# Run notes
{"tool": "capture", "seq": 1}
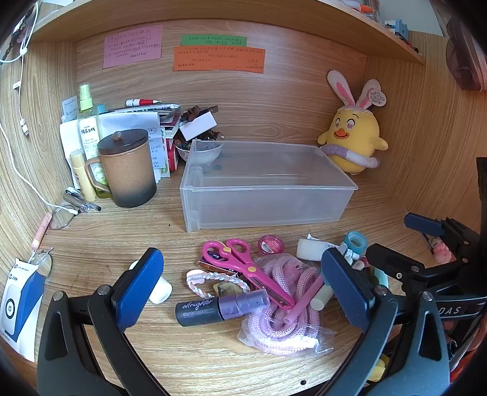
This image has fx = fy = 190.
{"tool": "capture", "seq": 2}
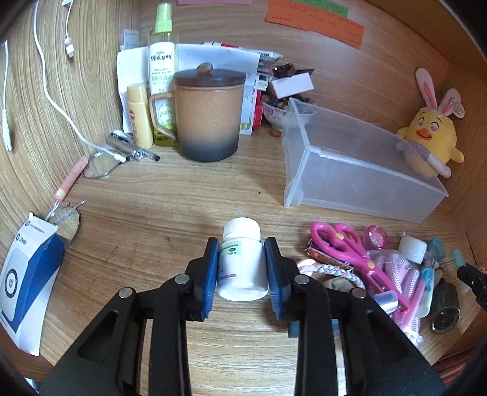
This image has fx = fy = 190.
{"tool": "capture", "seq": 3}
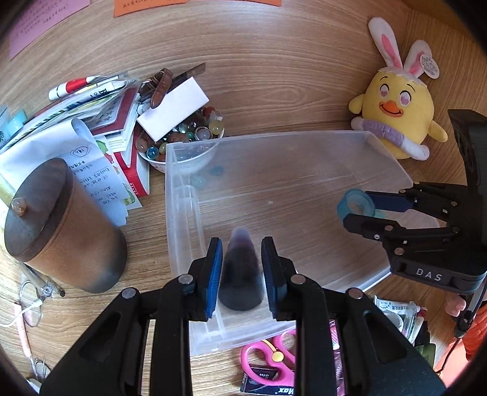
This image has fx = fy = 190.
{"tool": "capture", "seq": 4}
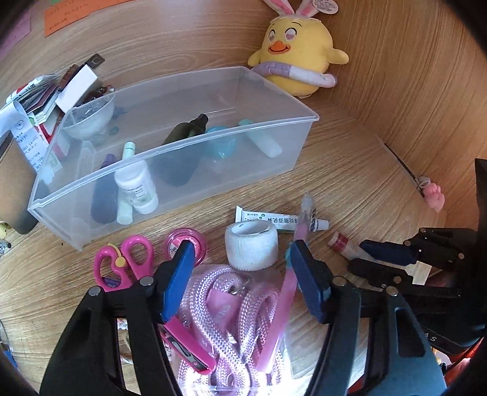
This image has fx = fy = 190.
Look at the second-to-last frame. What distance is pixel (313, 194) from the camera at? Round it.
0.23m
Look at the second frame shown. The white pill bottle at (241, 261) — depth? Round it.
0.10m
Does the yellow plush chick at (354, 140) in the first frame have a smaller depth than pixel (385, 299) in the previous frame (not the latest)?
No
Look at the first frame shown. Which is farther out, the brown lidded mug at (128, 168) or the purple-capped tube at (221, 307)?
The brown lidded mug
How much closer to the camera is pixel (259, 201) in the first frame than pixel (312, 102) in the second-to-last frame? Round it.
0.06m
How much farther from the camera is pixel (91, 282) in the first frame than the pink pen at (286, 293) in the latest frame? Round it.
0.06m
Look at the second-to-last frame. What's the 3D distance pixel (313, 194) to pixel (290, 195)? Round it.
0.03m
